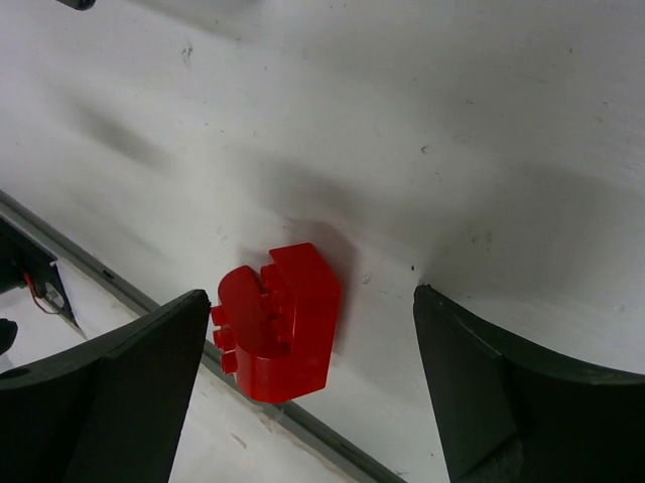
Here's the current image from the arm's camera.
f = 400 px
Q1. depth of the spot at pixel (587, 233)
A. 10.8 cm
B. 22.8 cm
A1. A

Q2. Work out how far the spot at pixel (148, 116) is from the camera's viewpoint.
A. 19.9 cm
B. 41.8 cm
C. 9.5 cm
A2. A

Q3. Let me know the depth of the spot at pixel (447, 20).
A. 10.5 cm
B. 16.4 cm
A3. A

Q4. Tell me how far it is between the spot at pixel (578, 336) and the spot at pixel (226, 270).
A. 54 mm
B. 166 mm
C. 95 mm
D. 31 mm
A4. B

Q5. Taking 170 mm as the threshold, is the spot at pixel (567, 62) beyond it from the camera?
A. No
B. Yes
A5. A

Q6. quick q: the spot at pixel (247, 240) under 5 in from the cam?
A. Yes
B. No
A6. B

